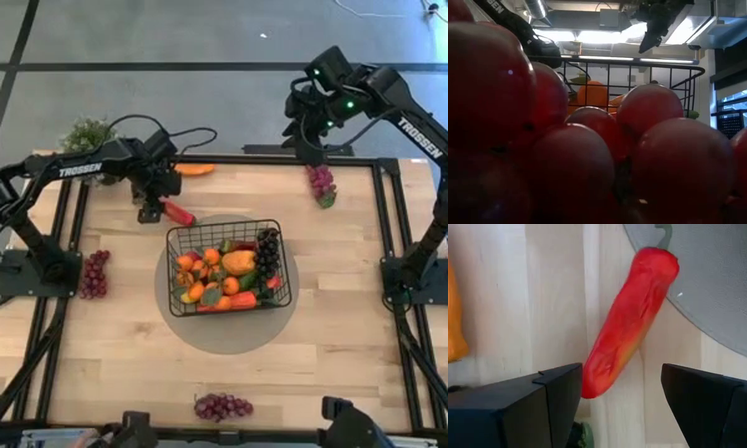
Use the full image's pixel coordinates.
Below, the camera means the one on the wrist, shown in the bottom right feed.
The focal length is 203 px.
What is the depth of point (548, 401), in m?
0.064
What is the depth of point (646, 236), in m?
0.160
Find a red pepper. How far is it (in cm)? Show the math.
Location: (628, 320)
Endpoints: (594, 397), (663, 250)
Size in the image = √((663 − 594)² + (397 − 250)²) = 162 px
True size ≈ 11.3 cm
Distance = focal length × true size / size in the image = 203 × 11.3 / 162 = 14.2 cm
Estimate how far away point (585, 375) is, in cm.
14.5
